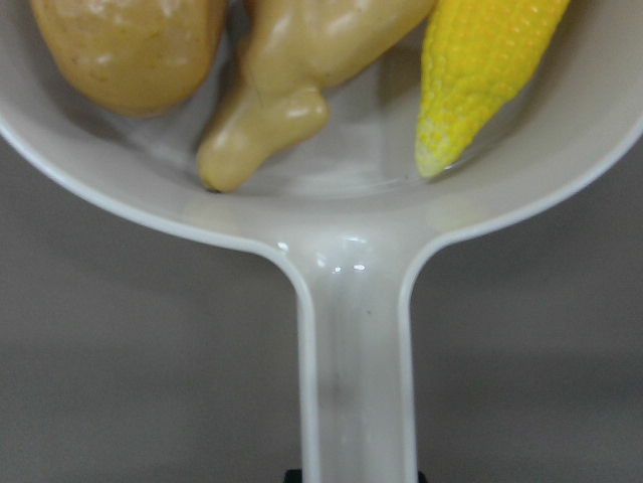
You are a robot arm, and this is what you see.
Input: What is the distance between the camera and the spot at (619,438)? Tell me briefly.
Output: It's about 0.242 meters away.
Input: What is the distance between the camera and the spot at (211,190)? Tell me briefly.
Output: It's about 0.175 meters away.
Input: What is the distance between the camera and the spot at (409,259)? Tell me briefly.
Output: It's about 0.138 meters away.
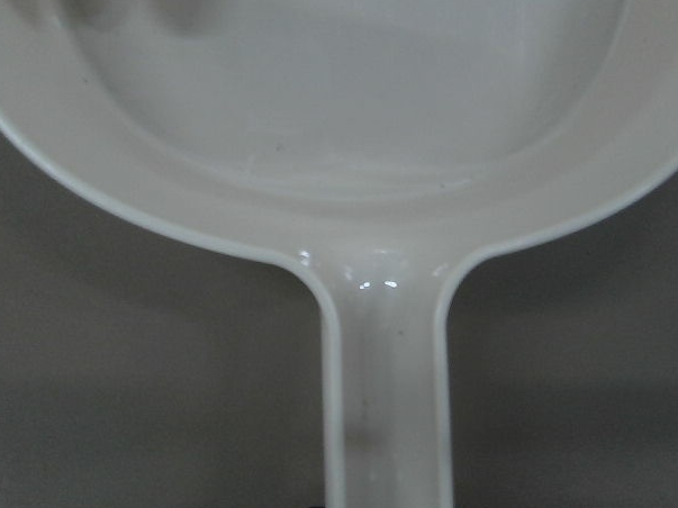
Input: What is the distance between the camera and the spot at (643,296)? Tell me briefly.
Output: It's about 0.189 meters away.
Input: What is the distance between the camera and the spot at (166,71)? Tell me briefly.
Output: It's about 0.164 meters away.
Input: What is the distance between the camera and the spot at (566,382)? Tell me briefly.
Output: It's about 0.189 meters away.
